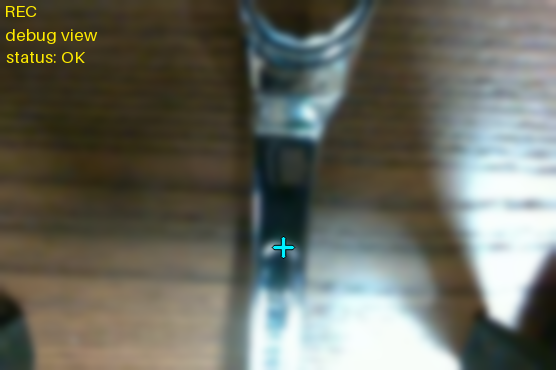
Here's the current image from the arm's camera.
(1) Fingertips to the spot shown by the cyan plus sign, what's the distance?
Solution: Distance is 26 mm.
